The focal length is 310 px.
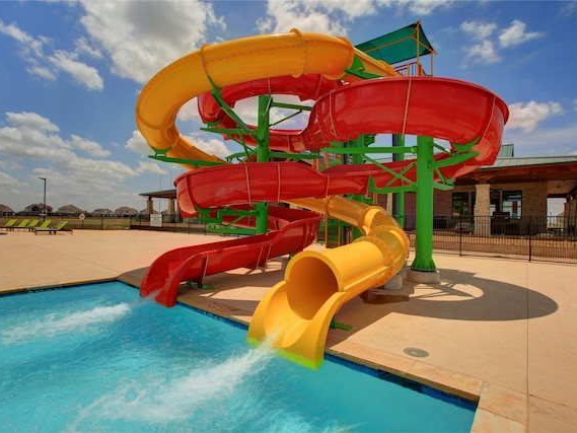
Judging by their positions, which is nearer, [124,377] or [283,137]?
[124,377]

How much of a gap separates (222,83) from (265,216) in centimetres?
468

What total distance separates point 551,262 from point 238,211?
13.3m

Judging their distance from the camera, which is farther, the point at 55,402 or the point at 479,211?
the point at 479,211

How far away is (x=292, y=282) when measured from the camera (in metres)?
5.76

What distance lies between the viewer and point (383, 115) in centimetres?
618

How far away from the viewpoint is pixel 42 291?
861 centimetres

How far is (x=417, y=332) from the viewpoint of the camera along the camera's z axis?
16.7 ft

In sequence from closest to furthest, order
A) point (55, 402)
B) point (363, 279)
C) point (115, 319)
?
point (55, 402), point (363, 279), point (115, 319)

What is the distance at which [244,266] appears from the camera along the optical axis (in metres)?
9.79

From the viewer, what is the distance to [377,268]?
19.8ft

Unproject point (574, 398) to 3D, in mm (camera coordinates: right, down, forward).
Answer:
(2984, 1893, 3145)

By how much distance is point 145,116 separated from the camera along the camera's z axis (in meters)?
8.83

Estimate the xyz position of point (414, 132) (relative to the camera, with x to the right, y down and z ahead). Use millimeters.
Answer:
(2620, -1750, 6345)

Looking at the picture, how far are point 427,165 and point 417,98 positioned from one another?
10.6 ft

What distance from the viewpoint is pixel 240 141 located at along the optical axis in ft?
36.1

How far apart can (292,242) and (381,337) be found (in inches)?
261

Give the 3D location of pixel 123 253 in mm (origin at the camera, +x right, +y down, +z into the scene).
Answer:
(-8293, 1835, 15674)

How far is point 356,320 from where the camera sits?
5649 millimetres

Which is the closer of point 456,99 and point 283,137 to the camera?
point 456,99

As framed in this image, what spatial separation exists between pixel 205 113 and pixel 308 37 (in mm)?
5680

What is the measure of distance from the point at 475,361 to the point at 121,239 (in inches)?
936

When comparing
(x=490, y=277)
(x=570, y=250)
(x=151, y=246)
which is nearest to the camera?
(x=490, y=277)
